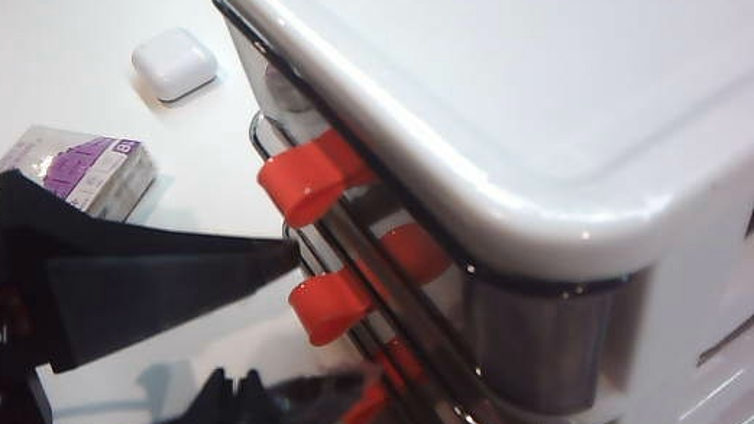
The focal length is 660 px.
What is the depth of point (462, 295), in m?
0.115
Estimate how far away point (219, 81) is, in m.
0.401
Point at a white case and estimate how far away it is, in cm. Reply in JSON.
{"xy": [175, 64], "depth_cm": 39.0}
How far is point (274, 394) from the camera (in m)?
0.145
